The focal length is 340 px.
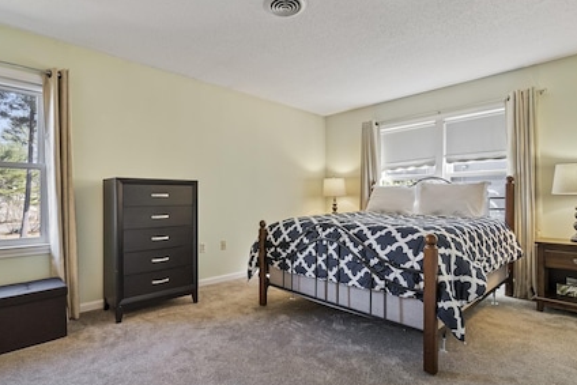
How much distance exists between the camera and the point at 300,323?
2817mm

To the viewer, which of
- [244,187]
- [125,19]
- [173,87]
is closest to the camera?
[125,19]

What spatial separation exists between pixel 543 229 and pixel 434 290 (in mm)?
2333

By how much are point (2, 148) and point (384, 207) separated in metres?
3.82

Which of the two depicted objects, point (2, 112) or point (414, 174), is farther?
point (414, 174)

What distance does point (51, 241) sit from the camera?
108 inches

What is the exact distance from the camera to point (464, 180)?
170 inches

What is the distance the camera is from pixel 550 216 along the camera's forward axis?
12.0 feet

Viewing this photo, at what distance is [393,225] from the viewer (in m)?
2.65

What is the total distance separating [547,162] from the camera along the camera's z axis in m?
3.69

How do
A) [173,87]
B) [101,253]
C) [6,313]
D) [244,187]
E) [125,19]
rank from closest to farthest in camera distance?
1. [6,313]
2. [125,19]
3. [101,253]
4. [173,87]
5. [244,187]

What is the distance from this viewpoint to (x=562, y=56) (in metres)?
3.57

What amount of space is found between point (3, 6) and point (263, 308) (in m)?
3.16

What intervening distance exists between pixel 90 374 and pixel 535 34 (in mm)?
4190

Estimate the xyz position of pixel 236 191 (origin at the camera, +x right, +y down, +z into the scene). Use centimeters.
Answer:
(-69, -1, 429)

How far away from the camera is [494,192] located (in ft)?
13.3

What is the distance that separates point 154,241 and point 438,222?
2.50 m

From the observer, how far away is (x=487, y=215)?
371 centimetres

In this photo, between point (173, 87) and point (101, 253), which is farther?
point (173, 87)

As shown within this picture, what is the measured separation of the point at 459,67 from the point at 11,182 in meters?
4.40

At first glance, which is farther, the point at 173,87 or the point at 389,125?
the point at 389,125

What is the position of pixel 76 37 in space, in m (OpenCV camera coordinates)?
(-1.85, -1.35, 2.82)

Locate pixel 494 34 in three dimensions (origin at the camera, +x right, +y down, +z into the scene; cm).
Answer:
(171, -132, 303)
